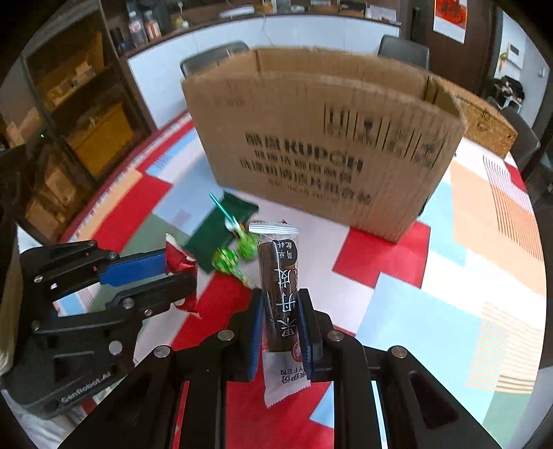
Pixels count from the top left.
[request] Where along the depth axis is the spot at 419,222, counting from the camera? Answer in cm. Digits only.
[reply] 22.5
[request] Work out how far the spot at 400,276 is from the camera's viewpoint. Answer in cm. Digits only.
[reply] 19.6
[request] How much is the distance from the spot at 180,196 to the spot at 176,257? Answer in cm. Digits only.
[reply] 18.0
[request] Say the depth of the spot at 176,257. Answer in cm. Digits only.
[reply] 13.5
[request] Relative to the spot at 444,325, how far back does the spot at 180,196 sit? Answer in cm. Digits only.
[reply] 12.1
[request] Estimate depth: the spot at 154,204. Answer in cm. Digits only.
[reply] 28.3
[request] What depth does the camera see the spot at 448,326 at? Answer in cm. Digits only.
[reply] 16.0
